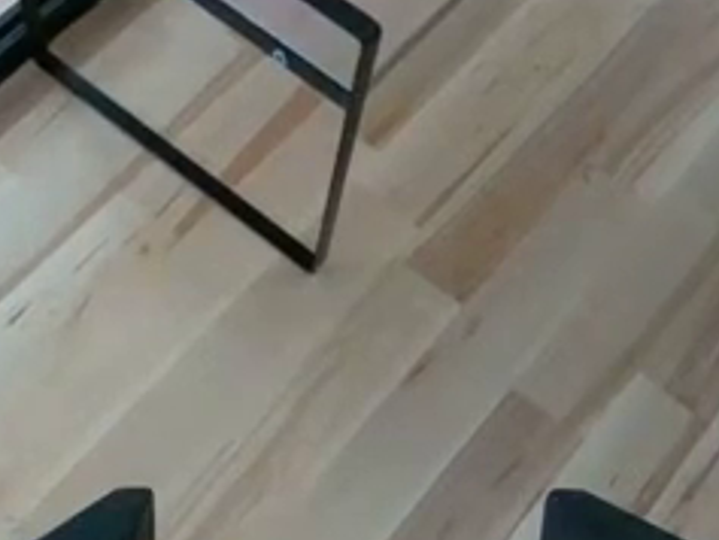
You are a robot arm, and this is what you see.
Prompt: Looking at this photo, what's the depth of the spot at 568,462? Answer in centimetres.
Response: Maybe 48.6 cm.

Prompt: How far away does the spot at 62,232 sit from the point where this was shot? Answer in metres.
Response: It's 0.507 m away.

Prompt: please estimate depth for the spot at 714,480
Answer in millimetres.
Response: Close to 491 mm.

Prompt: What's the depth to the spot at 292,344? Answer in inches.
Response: The camera is 19.5 in from the spot at 292,344.

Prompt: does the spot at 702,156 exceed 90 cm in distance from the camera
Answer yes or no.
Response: no

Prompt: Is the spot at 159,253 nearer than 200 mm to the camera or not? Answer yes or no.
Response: no

